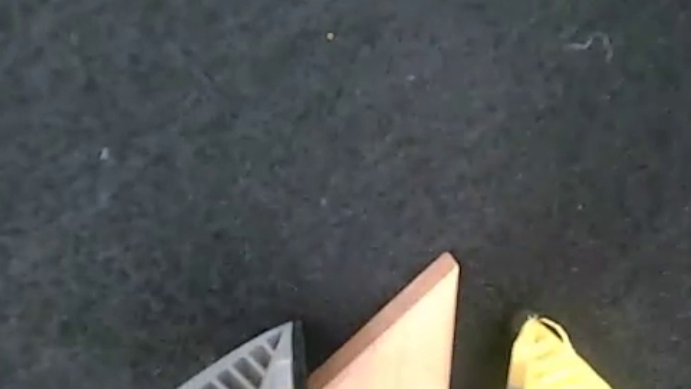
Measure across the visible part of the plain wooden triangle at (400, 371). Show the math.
Actual size ≈ 2.6 cm
Edge pixels: (322, 365), (450, 376)
Size in pixels = √((450 − 322)² + (376 − 365)²) = 128 px
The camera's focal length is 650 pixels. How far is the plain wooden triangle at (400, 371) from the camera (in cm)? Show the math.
Distance from the camera = focal length × actual size / size in pixels = 650 × 2.6 / 128 = 13.2 cm
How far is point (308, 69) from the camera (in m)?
0.113
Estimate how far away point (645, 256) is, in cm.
13.5
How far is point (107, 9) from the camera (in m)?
0.105
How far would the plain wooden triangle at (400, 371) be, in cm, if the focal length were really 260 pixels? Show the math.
Distance from the camera = focal length × actual size / size in pixels = 260 × 2.6 / 128 = 5.3 cm
